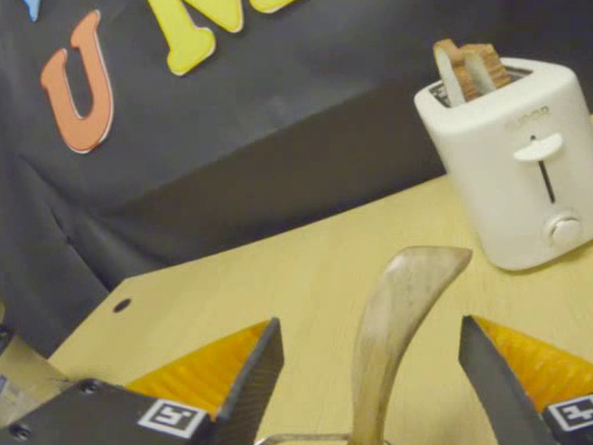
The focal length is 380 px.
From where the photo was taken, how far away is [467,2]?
362 millimetres

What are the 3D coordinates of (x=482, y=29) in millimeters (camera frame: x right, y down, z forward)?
(226, -274, 379)

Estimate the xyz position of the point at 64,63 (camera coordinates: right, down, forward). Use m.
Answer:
(-0.585, -0.403, 0.719)

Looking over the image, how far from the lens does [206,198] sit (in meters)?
0.742

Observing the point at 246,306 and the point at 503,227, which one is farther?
the point at 246,306

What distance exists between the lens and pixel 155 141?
0.709m

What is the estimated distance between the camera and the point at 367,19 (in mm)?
422

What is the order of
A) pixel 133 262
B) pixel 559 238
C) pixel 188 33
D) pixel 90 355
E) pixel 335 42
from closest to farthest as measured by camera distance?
1. pixel 559 238
2. pixel 335 42
3. pixel 188 33
4. pixel 90 355
5. pixel 133 262

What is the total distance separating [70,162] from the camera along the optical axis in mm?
881

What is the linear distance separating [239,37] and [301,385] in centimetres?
53.1

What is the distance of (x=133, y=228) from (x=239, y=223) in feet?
1.123

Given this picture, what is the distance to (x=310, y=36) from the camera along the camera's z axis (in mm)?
469

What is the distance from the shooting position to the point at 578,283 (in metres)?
0.242

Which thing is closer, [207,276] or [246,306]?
[246,306]

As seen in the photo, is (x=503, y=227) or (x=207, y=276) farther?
(x=207, y=276)

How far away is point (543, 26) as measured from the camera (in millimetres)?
346

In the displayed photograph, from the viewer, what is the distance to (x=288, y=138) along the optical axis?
0.587 m

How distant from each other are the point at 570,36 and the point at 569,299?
0.384 m

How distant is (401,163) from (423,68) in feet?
0.560

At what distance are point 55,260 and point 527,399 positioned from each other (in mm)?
1340

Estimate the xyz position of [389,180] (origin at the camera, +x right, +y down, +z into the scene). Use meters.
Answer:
(0.146, -0.076, 0.583)

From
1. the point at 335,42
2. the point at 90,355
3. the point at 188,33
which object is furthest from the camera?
the point at 90,355

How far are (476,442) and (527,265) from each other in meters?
0.179
